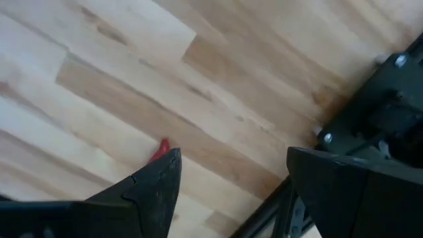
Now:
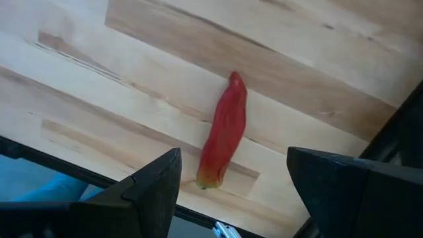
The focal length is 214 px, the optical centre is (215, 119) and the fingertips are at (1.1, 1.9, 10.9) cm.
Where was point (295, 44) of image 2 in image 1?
[214, 126]
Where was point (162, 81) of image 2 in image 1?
[103, 135]
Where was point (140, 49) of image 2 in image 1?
[86, 107]
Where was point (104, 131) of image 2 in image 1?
[39, 167]
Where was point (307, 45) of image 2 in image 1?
[223, 128]
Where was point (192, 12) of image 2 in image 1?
[137, 90]
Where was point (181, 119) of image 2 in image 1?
[115, 166]
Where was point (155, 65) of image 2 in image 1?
[98, 121]
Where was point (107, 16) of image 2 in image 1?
[58, 76]
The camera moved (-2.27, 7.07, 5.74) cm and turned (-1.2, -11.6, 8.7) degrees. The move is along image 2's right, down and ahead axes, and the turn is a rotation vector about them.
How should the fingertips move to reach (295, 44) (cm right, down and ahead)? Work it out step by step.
Match in image 1: (214, 126)
Lens distortion: small
With the camera's turn undone = (214, 126) rotated by (1.2, 11.6, -8.7) degrees = (258, 118)
Disparity in y = 118 - 44 = 74 px
Pixels from centre = 118 - 119 = -1 px
Depth = (focal length · move down - pixels from centre · move ahead) / disparity = (214 · 7.07 - (-1) · 5.74) / 74 = (1512.98 - (-5.74)) / 74 = 1518.72 / 74 = 20.5 cm
Right of the camera = (x - centre x) · depth / focal length = (295 - 215) · 20.5 / 214 = 7.7 cm
Down from the camera = (y - centre y) · depth / focal length = (44 - 119) · 20.5 / 214 = -7.2 cm
Offset = (right, down, depth) - fingertips = (7.7, -7.2, 20.5) - (1.1, 1.9, 10.9) = (6.6, -9.1, 9.6) cm
If I closed now, would that point be between the fingertips? no
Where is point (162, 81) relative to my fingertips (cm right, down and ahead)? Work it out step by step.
Match in image 1: (103, 135)
Lens distortion: small
With the camera's turn undone = (103, 135) rotated by (1.2, 11.6, -8.7) degrees = (157, 142)
Disparity in y = 142 - 81 = 61 px
Pixels from centre = 142 - 119 = 23 px
Depth = (focal length · move down - pixels from centre · move ahead) / disparity = (214 · 7.07 - 23 · 5.74) / 61 = (1512.98 - 132.02) / 61 = 1380.96 / 61 = 22.6 cm
Right of the camera = (x - centre x) · depth / focal length = (162 - 215) · 22.6 / 214 = -5.6 cm
Down from the camera = (y - centre y) · depth / focal length = (81 - 119) · 22.6 / 214 = -4.0 cm
Offset = (right, down, depth) - fingertips = (-5.6, -4.0, 22.6) - (1.1, 1.9, 10.9) = (-6.7, -5.9, 11.7) cm
If I closed now, would that point be between the fingertips? no
